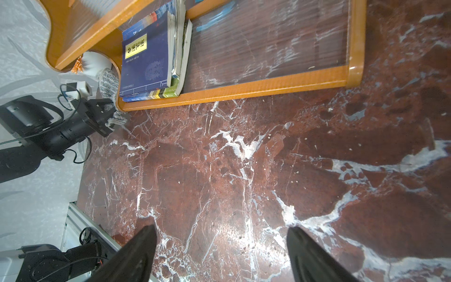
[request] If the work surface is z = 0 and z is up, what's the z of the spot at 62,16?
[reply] approximately 16.4 centimeters
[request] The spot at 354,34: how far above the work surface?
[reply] approximately 3.0 centimeters
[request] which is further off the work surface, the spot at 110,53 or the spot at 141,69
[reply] the spot at 110,53
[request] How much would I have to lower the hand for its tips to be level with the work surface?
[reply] approximately 13.6 centimeters
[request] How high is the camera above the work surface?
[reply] approximately 22.2 centimeters
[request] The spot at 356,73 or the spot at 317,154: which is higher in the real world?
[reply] the spot at 356,73
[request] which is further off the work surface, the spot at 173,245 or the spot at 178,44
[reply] the spot at 178,44
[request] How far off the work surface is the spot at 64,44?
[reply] approximately 15.5 centimeters
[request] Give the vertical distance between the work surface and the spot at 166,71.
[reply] approximately 4.7 centimeters
